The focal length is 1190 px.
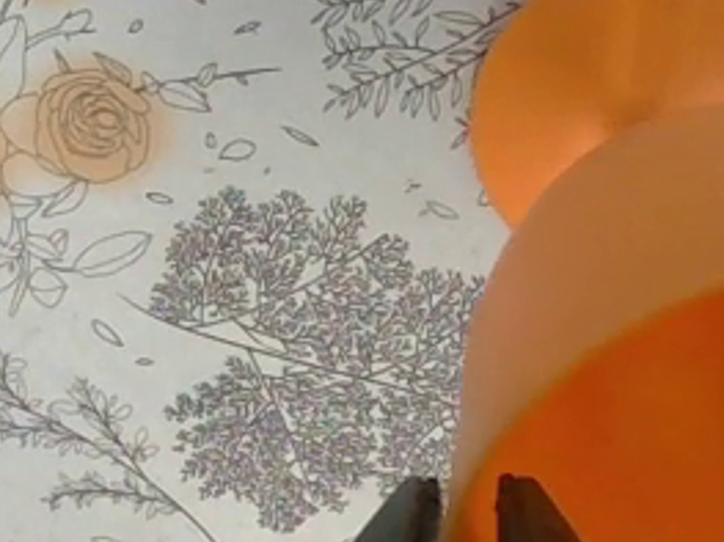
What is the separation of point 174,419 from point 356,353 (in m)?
0.050

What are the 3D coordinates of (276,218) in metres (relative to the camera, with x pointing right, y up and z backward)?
(-0.019, 0.012, -0.286)

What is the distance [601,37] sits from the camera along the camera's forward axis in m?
0.259

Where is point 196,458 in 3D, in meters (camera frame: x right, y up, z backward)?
(-0.041, -0.048, -0.307)

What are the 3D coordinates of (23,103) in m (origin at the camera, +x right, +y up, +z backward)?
(-0.076, 0.038, -0.284)

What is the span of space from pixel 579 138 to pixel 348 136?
0.175 feet

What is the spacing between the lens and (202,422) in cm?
30.3

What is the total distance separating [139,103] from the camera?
281mm

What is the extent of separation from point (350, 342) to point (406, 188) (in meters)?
0.041

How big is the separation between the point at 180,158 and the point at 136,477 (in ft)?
0.277

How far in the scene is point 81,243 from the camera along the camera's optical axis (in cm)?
29.2

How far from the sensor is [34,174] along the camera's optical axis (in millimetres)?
288

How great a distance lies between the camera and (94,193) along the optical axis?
0.947 feet

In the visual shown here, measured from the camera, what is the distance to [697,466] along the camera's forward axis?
184mm

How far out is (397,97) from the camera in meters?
0.276

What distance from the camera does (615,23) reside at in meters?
0.258
